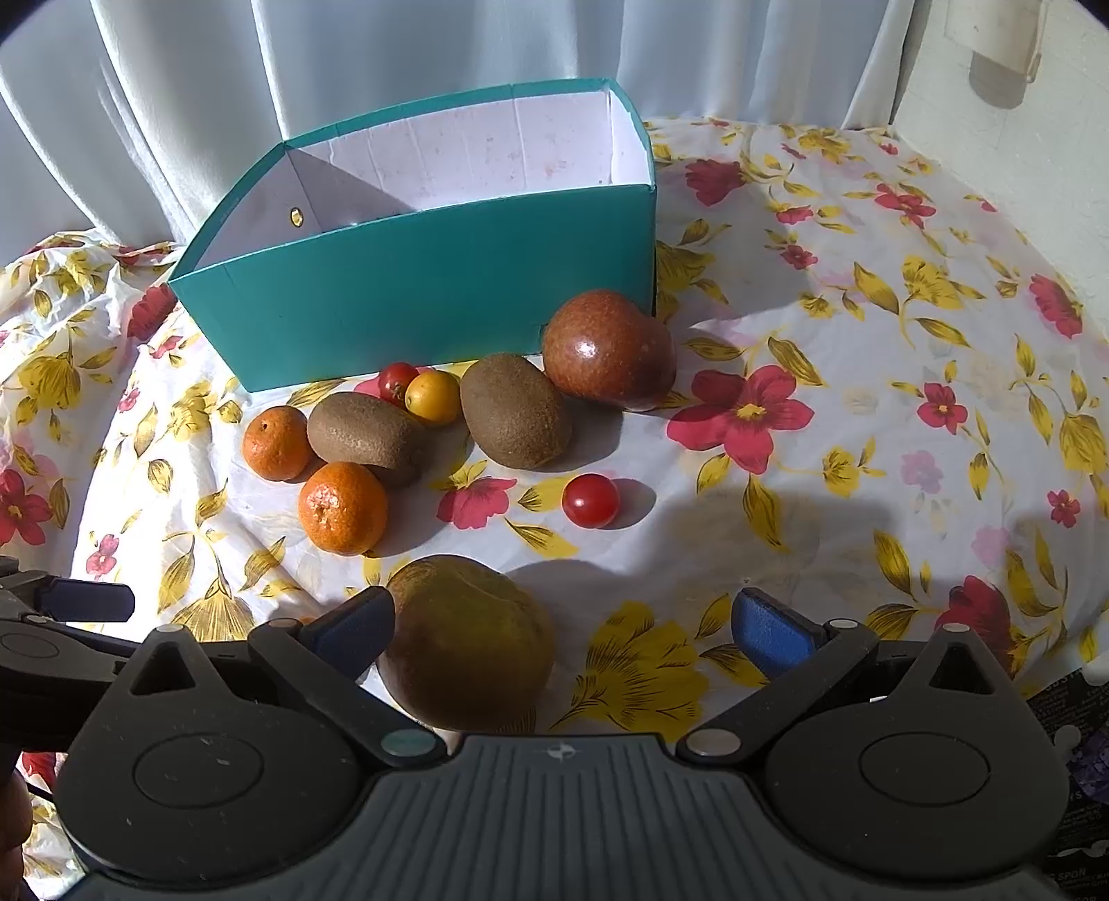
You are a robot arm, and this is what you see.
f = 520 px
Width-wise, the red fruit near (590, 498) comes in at 2.6 centimetres.
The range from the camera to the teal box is 22.3 centimetres.
